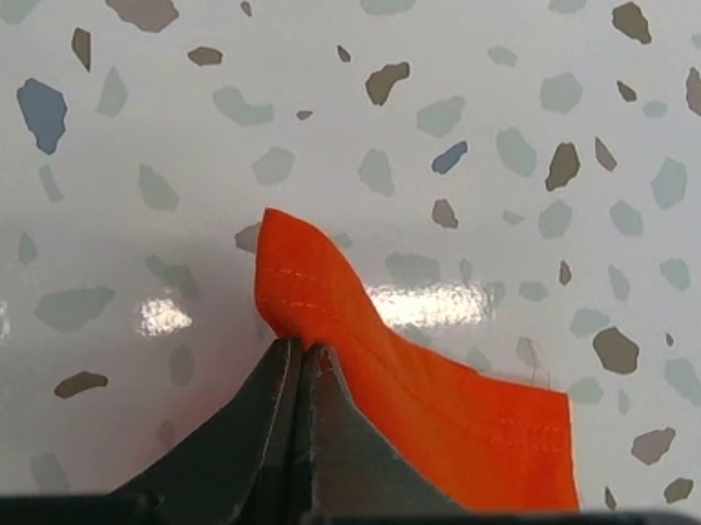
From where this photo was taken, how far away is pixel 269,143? 22.2 centimetres
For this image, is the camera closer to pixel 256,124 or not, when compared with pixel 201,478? no
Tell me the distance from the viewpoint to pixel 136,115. 20.9 centimetres
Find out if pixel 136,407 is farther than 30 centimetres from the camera no
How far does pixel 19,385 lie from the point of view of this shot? 19.4 centimetres
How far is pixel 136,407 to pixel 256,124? 9.2 centimetres
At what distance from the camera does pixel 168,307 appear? 20.9 centimetres
